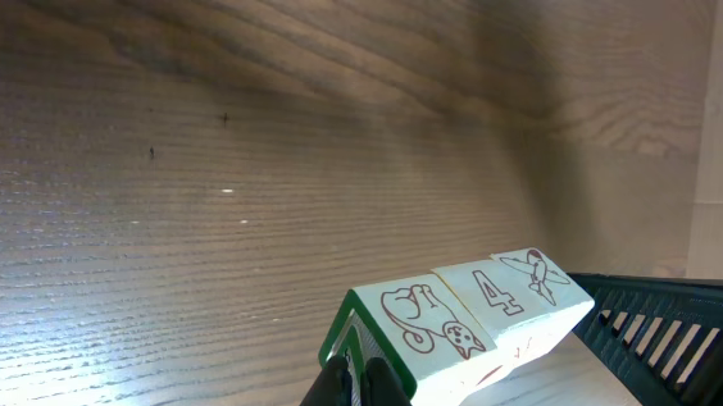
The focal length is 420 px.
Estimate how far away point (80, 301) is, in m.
0.172
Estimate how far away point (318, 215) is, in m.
0.240
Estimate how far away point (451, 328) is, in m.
0.104
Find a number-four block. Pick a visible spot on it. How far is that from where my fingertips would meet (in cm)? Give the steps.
Where the fingertips would meet: at (354, 378), depth ≈ 9.5 cm
Number-four block: at (459, 322), depth ≈ 10.7 cm
Forward = object depth - fingertip depth = 10.7 - 9.5 = 1.2 cm
Right of the fingertips ≈ 2.7 cm
Down from the fingertips ≈ -1.0 cm
Straight-line distance = √(forward² + right² + down²) = √(1.2² + 2.7² + (-1.0)²) = 3.1 cm
